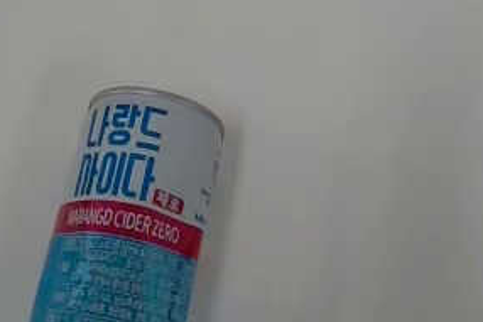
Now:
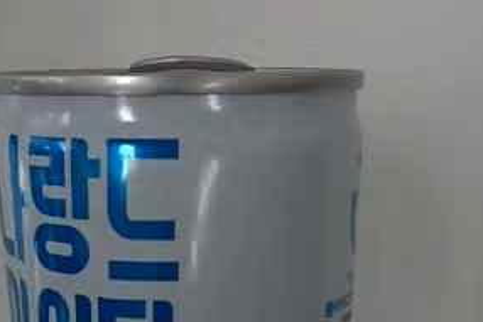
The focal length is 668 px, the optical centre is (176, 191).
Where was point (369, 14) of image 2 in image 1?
out of view
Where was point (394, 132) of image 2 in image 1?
out of view
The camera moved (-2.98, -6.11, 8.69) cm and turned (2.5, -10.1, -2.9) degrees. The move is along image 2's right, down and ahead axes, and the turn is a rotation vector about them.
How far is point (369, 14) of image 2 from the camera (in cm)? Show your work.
Same point in image 1: out of view, so can't triangulate
Depth ≈ 23.5 cm
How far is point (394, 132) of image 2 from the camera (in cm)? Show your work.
Same point in image 1: out of view, so can't triangulate
Depth ≈ 21.7 cm
